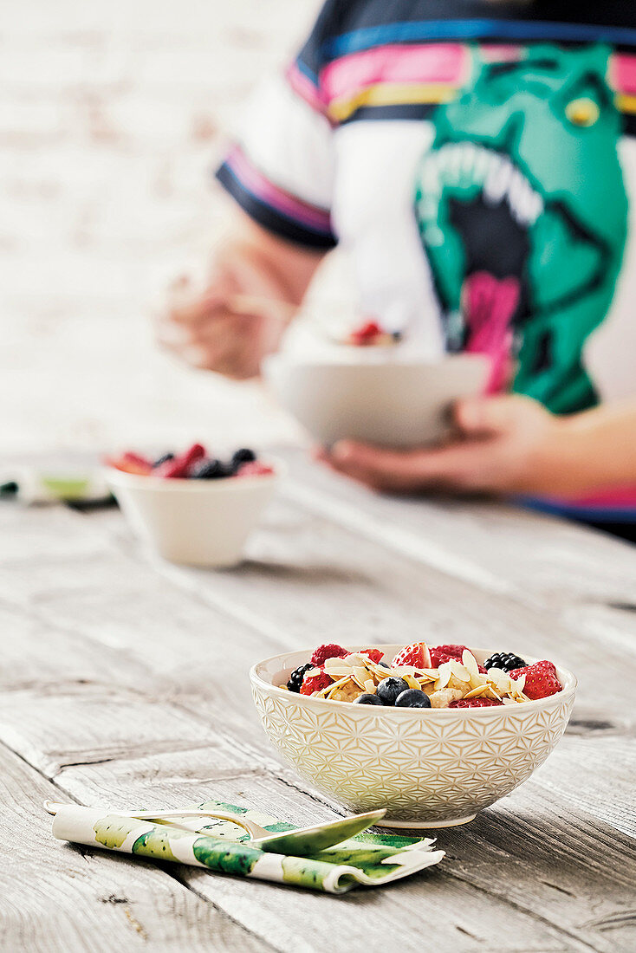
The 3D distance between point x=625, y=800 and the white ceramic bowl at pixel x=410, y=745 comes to 12.9 cm.
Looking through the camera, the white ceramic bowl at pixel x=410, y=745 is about 80.9 cm away.
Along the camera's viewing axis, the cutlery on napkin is 80.4 cm out.
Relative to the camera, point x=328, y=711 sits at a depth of 81.4 cm.
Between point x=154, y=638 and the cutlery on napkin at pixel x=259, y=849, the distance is 27.0 cm.
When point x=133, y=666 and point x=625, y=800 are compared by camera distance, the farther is point x=133, y=666.
